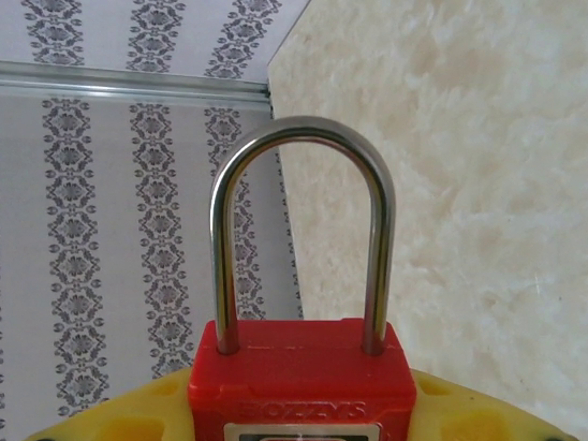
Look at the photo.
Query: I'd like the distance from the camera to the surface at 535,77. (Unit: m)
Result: 0.322 metres
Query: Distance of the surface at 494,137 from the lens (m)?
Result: 0.357 metres
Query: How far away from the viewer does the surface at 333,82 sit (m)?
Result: 0.574 metres
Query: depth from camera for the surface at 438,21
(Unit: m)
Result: 0.404 metres
